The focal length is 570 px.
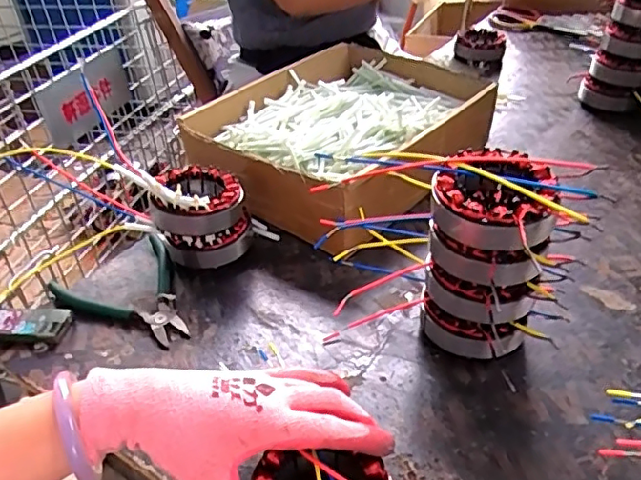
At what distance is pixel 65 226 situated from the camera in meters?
1.150

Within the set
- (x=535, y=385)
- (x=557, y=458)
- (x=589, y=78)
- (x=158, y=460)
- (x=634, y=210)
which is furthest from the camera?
(x=589, y=78)

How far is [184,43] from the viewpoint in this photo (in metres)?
1.292

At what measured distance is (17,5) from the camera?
1512 mm

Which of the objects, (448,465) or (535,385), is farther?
(535,385)

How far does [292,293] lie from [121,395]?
0.759 feet

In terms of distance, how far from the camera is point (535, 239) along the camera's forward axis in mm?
382

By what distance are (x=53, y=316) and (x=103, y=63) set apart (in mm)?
791

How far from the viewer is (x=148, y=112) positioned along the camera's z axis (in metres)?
1.370

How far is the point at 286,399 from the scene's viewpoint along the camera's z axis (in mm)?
355

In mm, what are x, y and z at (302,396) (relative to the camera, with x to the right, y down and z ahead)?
(-11, 99, 361)

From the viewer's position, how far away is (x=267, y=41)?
1019 millimetres

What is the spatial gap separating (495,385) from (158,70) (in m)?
1.196

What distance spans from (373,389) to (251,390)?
0.130 metres

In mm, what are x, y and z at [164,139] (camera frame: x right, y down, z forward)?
(-387, -250, 1420)

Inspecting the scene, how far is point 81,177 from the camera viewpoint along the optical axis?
3.850 ft

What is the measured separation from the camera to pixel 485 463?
0.396 metres

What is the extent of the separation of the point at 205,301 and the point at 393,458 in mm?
230

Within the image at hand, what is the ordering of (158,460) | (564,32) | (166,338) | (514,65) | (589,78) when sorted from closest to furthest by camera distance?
(158,460), (166,338), (589,78), (514,65), (564,32)

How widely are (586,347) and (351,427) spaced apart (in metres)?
0.237

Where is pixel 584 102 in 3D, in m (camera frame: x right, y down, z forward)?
(0.383, -0.200, 0.831)

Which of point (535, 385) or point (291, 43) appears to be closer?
point (535, 385)

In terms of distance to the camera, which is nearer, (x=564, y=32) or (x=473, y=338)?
(x=473, y=338)
